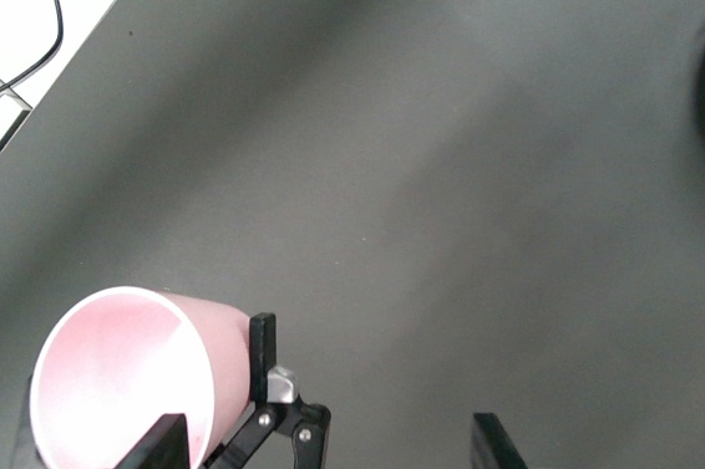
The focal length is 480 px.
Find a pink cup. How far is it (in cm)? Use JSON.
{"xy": [133, 355], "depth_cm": 25.1}
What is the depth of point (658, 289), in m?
0.546
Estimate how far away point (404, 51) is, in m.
0.508
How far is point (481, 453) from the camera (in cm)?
13.6
